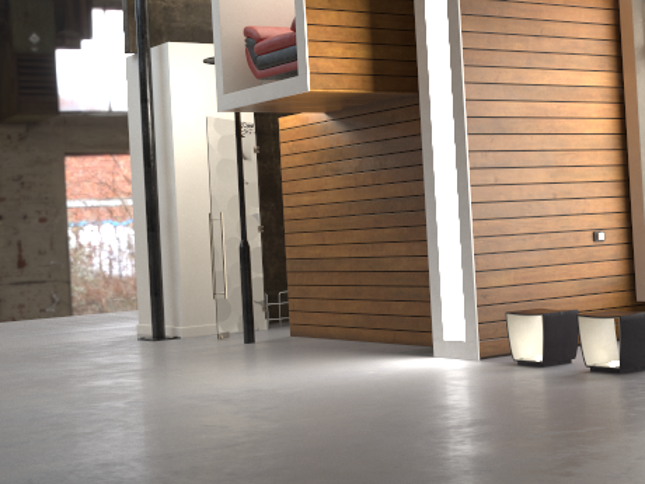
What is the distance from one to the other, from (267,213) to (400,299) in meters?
4.07

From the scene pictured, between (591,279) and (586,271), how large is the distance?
8 cm

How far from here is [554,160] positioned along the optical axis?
10081mm

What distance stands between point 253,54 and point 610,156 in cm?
334

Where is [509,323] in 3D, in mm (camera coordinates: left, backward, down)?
(-1389, -9165, 602)

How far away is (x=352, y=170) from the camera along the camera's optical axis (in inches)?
465

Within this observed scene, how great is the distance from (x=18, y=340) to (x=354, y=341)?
4.73m

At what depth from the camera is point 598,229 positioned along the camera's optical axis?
1036cm

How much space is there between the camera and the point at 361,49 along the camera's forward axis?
10.5m

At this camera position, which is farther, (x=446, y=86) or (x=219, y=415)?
(x=446, y=86)

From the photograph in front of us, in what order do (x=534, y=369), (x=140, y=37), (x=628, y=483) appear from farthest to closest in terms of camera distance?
(x=140, y=37)
(x=534, y=369)
(x=628, y=483)

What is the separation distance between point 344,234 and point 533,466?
6.76 meters

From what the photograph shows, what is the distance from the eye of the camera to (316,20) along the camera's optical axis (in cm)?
1027

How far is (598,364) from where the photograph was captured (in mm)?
8515

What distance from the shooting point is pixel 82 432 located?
713 centimetres

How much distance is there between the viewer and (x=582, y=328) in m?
8.53

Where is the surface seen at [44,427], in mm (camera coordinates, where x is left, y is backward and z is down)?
(1635, -7448, 1088)

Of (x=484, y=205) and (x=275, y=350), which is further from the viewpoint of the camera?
(x=275, y=350)

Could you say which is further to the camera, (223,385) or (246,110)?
(246,110)

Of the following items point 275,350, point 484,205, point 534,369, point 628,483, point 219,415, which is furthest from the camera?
point 275,350

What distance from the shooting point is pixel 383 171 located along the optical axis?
1137cm

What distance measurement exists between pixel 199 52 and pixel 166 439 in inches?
304

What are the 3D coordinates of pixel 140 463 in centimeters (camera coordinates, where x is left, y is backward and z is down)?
(86, -602, 106)
